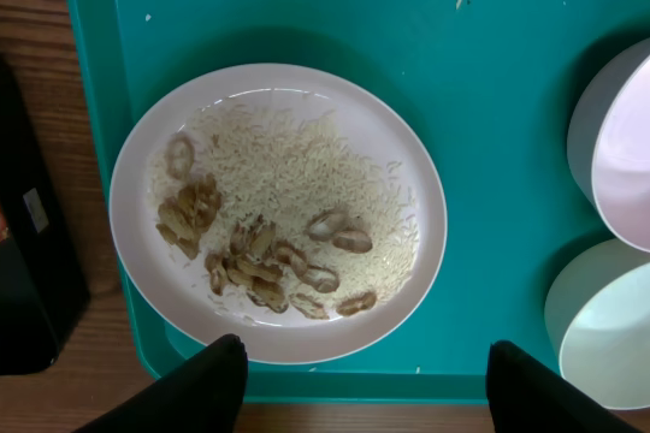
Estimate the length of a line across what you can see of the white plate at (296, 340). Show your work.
Physical size: about 18.3 cm
Edges: (118, 158), (438, 267)
Size in the image = sqrt((438 - 118)^2 + (267 - 158)^2) = 338 px
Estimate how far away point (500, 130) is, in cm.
22.4
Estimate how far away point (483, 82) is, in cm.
21.2
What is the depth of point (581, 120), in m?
0.20
